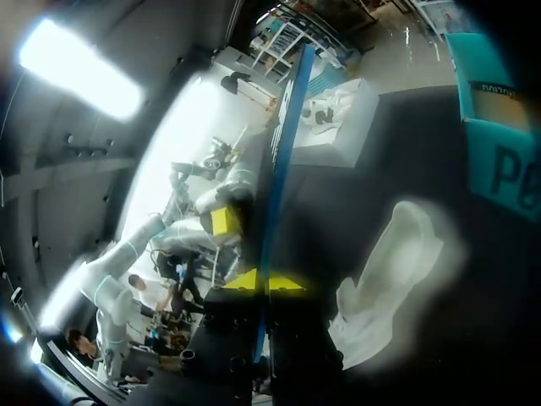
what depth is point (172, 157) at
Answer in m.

3.88 metres

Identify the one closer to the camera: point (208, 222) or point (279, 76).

point (208, 222)

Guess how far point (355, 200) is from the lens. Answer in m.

0.38 metres

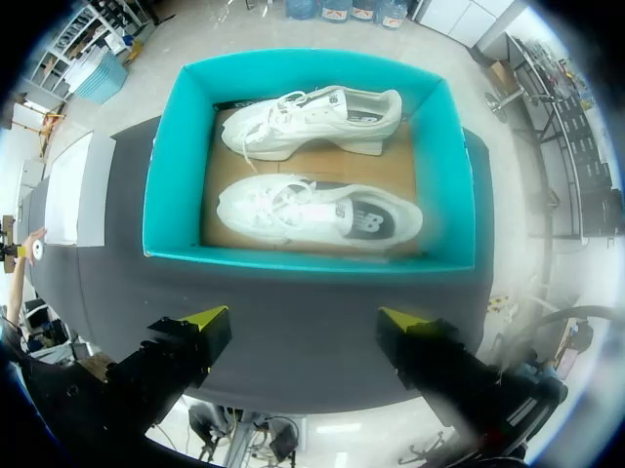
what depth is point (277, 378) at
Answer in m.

0.35 metres

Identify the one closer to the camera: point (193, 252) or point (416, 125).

point (193, 252)

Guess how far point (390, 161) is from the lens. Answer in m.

0.34 metres

